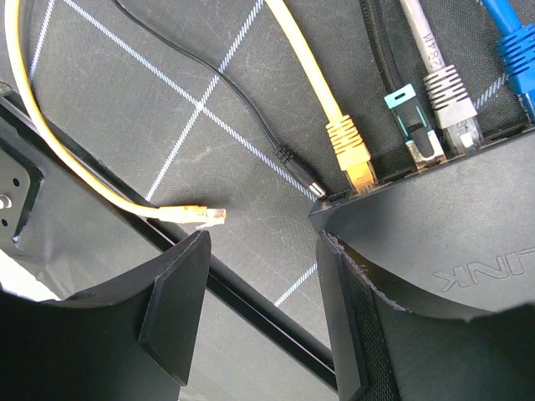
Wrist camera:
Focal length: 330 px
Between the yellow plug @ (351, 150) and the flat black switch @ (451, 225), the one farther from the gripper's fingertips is the flat black switch.
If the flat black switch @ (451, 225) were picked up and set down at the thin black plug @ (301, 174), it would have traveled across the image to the left.
